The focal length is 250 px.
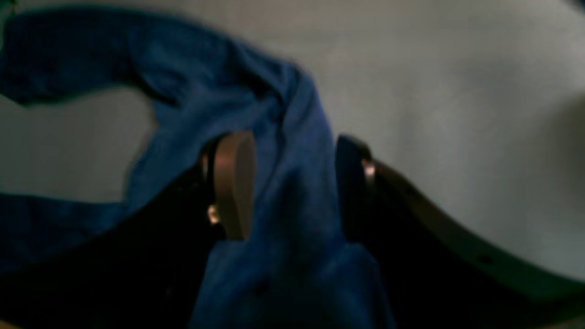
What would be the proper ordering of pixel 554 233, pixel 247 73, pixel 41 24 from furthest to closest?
pixel 41 24 > pixel 247 73 > pixel 554 233

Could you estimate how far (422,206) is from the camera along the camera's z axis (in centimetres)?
6.9

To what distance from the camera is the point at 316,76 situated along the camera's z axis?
17.9cm

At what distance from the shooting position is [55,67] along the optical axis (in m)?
0.233

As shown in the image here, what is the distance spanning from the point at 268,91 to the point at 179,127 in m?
0.067

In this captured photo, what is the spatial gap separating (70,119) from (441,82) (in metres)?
0.295

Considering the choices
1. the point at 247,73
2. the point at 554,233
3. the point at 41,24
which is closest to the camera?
the point at 554,233

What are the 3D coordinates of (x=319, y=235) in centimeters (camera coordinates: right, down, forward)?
(1.5, 4.1, 14.7)

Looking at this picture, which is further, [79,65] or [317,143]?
[79,65]

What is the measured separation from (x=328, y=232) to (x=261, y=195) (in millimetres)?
48

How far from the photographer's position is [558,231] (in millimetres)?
130

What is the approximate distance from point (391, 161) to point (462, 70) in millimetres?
77

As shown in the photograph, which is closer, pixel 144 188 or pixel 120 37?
pixel 144 188

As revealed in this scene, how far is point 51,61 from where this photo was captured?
0.237 metres

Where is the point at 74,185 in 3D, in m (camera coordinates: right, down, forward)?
(-0.172, 0.016, 0.195)

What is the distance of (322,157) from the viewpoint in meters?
0.160

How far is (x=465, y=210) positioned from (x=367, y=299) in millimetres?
74

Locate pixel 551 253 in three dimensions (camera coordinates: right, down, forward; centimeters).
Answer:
(13.4, 4.6, 12.8)

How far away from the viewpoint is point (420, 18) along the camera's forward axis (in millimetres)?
177

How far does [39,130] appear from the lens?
0.722ft

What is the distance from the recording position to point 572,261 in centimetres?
12.5

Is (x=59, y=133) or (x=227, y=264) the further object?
(x=59, y=133)

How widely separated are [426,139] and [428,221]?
0.351ft
